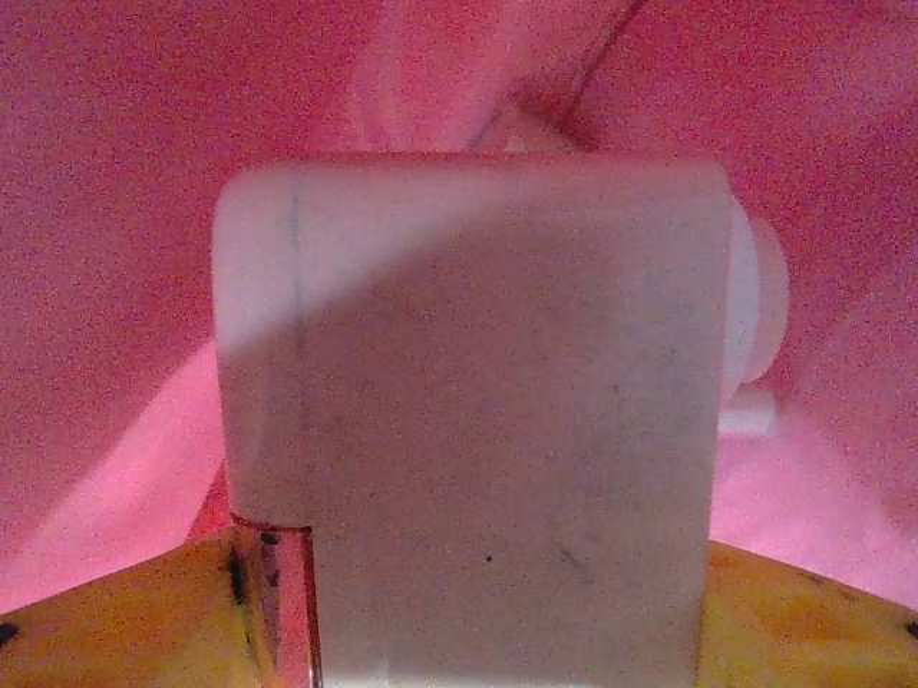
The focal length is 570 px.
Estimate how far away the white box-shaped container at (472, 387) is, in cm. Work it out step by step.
Real size ≈ 5.9 cm
Opposite edges: (224, 422), (717, 422)
Size in the image = 717 - 224 = 493 px
Depth = focal length · real size / size in the image = 570 · 5.9 / 493 = 6.8 cm
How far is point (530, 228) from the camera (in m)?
0.062
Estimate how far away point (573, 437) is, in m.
0.066
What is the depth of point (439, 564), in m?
0.069
